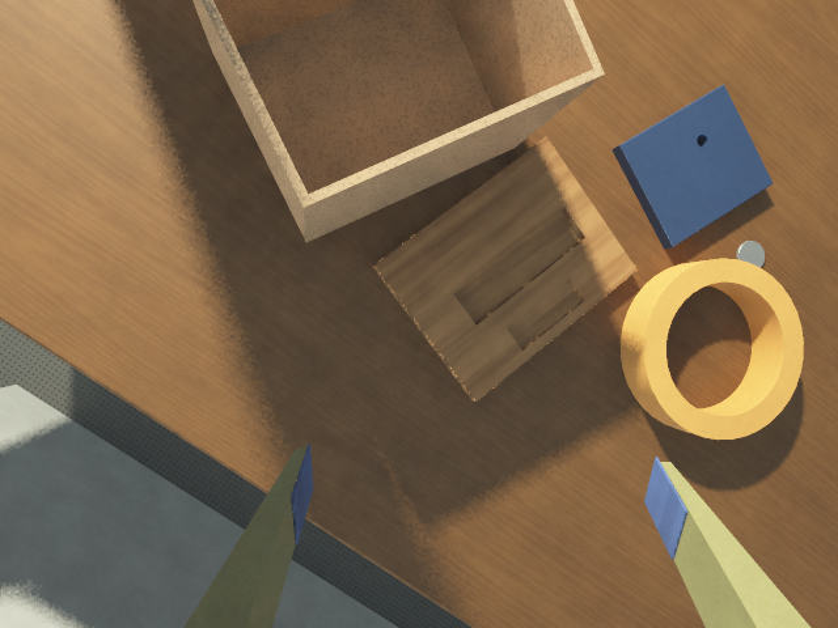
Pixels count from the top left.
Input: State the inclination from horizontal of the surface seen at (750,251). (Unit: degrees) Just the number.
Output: 0
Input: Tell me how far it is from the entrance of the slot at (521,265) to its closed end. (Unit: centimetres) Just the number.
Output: 0.5
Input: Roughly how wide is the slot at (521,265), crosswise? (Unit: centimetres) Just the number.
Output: 2.1
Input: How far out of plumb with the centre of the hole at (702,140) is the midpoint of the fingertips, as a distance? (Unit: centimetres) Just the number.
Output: 23.3
